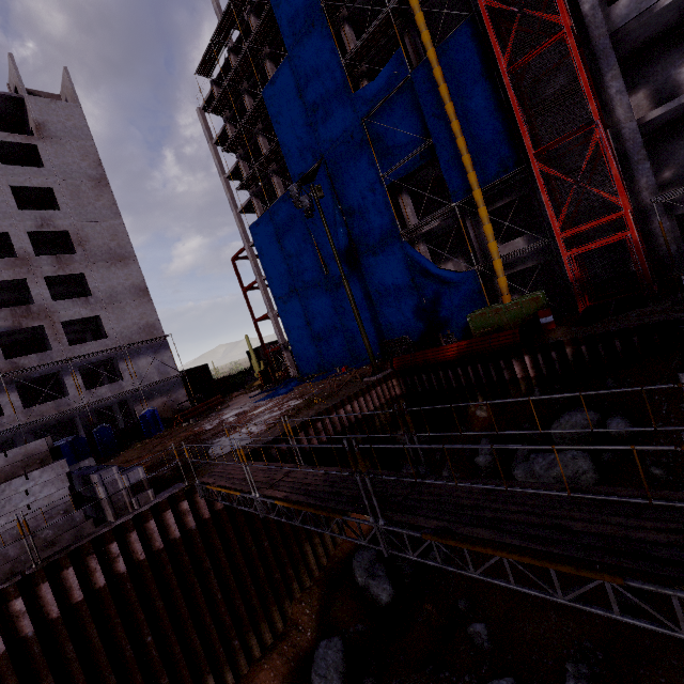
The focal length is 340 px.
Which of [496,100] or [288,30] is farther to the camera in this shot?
[288,30]

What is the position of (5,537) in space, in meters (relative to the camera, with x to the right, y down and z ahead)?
(-8.52, 4.95, 8.67)

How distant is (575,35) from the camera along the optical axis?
15016mm

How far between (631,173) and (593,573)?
20.0 m

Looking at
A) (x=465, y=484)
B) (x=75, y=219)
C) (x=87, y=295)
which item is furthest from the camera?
(x=87, y=295)

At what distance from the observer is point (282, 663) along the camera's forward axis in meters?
11.0

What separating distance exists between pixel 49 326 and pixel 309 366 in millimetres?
21935

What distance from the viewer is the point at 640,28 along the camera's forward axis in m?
15.5

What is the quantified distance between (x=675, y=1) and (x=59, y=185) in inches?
1689

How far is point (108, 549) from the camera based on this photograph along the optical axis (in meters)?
9.48

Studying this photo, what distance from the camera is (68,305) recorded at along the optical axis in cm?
2948

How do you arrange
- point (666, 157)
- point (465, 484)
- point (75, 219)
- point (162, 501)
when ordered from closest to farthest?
point (465, 484), point (162, 501), point (666, 157), point (75, 219)

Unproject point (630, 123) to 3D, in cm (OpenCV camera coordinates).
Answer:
(1328, -1008, 1577)

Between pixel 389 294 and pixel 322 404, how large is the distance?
36.9 ft

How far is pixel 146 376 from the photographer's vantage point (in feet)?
106

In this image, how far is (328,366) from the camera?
31.6 metres

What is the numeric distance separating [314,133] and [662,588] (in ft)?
96.4

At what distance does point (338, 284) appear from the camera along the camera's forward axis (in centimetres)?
2816

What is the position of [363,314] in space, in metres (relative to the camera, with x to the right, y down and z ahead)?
(1.74, -2.16, 27.12)

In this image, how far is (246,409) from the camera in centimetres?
2548

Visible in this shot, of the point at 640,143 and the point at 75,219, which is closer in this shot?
the point at 640,143

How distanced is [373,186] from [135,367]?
26421 mm

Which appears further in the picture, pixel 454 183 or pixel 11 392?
pixel 11 392
